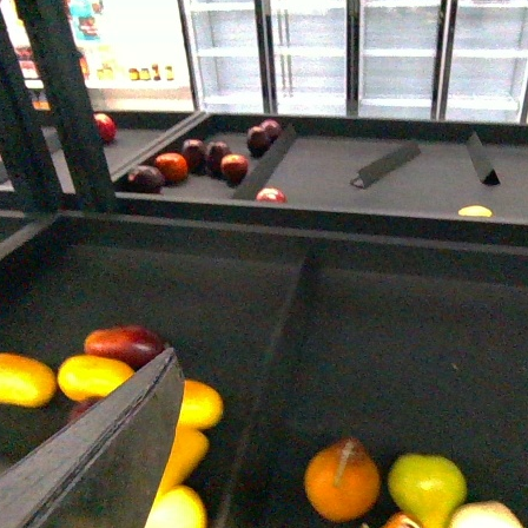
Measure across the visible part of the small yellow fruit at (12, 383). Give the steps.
Physical span ≈ 6.4 cm
Endpoints: (10, 403), (17, 355)
Span in pixels = √((17 - 10)² + (403 - 355)²) = 49 px
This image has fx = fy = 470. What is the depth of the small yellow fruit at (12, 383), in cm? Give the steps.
Distance = focal length · physical span / span in pixels = 470 · 6.4 / 49 = 61.4 cm
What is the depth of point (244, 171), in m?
1.272
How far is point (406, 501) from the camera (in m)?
0.468
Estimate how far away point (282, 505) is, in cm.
50.9
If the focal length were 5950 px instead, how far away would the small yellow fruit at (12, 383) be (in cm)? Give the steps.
Distance = focal length · physical span / span in pixels = 5950 · 6.4 / 49 = 777.1 cm
